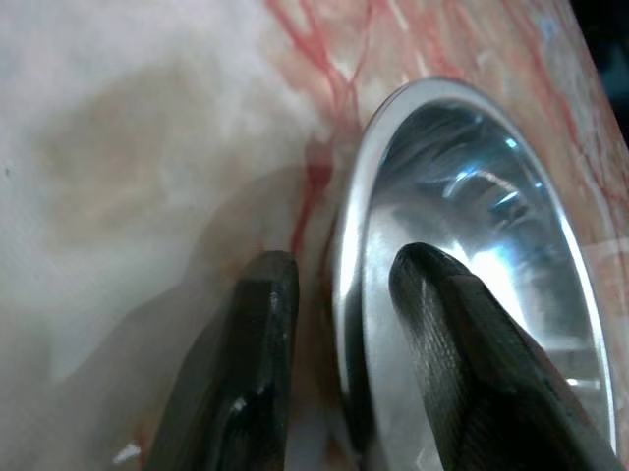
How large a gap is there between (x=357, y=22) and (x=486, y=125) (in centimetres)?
7.8

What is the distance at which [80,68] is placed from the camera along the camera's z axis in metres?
0.096

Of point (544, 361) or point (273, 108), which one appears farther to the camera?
point (273, 108)

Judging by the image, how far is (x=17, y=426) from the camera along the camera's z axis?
0.238ft

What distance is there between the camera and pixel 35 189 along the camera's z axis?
8.4 centimetres

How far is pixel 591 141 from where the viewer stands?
0.491 metres

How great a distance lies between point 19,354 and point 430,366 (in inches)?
3.12

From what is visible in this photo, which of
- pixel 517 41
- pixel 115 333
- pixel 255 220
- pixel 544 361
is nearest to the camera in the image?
pixel 544 361

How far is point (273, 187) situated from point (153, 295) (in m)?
0.050

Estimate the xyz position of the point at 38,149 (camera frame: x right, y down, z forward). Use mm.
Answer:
(-61, -19, 87)

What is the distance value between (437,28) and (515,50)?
6.04 inches

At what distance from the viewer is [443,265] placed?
0.085 meters

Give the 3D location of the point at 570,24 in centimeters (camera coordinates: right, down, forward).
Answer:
(38.1, -31.9, 60.0)

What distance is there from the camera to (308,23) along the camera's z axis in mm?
160

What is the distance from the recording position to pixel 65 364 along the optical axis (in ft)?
0.261

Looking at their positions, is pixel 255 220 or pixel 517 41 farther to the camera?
pixel 517 41

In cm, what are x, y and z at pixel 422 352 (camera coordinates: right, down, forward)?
(2.2, 2.5, 8.5)

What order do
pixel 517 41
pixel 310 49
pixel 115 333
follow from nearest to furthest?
pixel 115 333 → pixel 310 49 → pixel 517 41

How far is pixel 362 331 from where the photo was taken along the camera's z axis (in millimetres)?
84

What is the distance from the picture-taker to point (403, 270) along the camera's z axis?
97 millimetres

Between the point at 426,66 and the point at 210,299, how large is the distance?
18.4 centimetres

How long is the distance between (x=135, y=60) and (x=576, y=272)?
0.662ft

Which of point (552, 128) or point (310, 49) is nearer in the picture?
point (310, 49)
